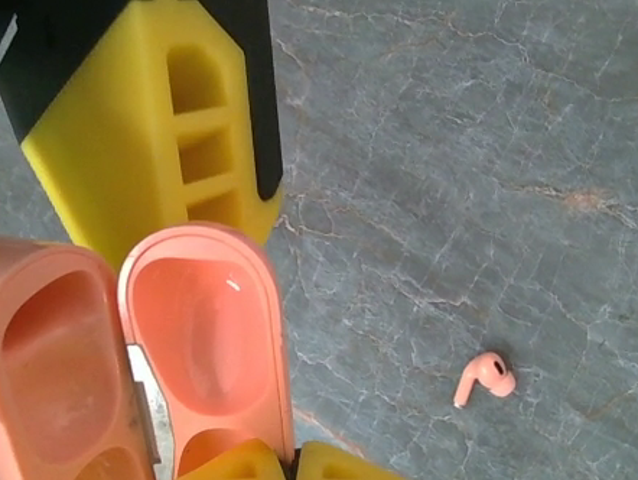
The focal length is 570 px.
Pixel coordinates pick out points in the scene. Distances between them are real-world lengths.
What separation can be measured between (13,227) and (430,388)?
0.954ft

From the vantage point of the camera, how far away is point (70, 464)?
73 mm

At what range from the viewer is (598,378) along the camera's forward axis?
264mm

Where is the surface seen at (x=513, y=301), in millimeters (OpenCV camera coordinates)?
(95, 30, 278)

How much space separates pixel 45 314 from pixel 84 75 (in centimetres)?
4.2

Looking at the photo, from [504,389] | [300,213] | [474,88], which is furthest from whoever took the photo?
[300,213]

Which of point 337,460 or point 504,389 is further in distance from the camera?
point 504,389

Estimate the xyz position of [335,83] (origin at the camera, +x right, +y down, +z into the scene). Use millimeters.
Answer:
(9, -86, 314)

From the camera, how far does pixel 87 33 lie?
8.8 centimetres

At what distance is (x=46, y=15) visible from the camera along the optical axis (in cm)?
9.5

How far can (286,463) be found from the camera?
81mm

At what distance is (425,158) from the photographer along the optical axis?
0.296 m

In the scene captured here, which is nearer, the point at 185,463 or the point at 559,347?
the point at 185,463

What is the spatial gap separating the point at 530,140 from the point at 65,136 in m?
0.237

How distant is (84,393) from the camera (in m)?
0.075

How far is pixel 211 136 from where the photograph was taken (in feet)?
0.299

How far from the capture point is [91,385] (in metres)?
0.075

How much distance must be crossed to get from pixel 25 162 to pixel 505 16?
0.311 metres

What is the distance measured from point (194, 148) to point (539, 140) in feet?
0.758

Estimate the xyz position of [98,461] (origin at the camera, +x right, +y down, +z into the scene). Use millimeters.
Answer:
(-32, 32, 79)

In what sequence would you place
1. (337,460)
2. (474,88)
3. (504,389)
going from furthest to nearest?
1. (474,88)
2. (504,389)
3. (337,460)

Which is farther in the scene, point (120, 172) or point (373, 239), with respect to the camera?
point (373, 239)

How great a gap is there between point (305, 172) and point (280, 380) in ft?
0.801
